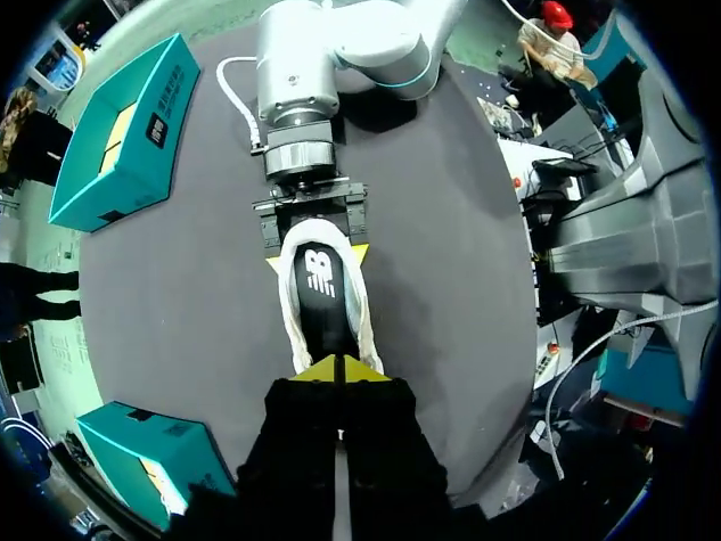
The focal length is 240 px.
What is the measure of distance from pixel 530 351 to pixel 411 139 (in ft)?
1.388

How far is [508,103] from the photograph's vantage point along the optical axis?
1.223 meters

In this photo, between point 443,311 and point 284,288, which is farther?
point 443,311

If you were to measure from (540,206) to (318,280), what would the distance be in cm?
76.9

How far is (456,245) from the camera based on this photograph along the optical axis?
1.113ft

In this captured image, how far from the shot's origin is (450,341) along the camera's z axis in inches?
12.94

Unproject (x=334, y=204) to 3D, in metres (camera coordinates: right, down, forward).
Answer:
(-0.035, -0.090, 0.319)

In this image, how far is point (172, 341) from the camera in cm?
29.3

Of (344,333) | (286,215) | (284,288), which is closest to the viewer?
(284,288)

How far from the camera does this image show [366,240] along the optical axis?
0.911 ft

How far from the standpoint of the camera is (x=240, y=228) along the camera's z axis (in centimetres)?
31.7

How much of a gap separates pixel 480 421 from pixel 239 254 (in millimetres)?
480

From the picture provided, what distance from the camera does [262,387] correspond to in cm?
30.3

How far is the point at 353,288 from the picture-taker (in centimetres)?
23.1

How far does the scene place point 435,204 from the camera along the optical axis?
13.44 inches

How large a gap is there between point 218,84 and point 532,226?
0.944 metres

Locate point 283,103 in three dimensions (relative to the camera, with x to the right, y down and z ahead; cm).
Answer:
(-7.9, -17.6, 19.8)

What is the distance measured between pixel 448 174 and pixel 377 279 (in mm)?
204

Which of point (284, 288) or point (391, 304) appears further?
point (391, 304)

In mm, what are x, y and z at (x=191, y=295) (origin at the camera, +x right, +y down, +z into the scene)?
(-257, 39, 303)

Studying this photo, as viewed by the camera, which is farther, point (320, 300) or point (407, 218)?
point (407, 218)

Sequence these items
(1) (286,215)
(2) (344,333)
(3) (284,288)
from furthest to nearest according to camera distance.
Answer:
(1) (286,215), (2) (344,333), (3) (284,288)

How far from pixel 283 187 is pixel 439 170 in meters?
0.241
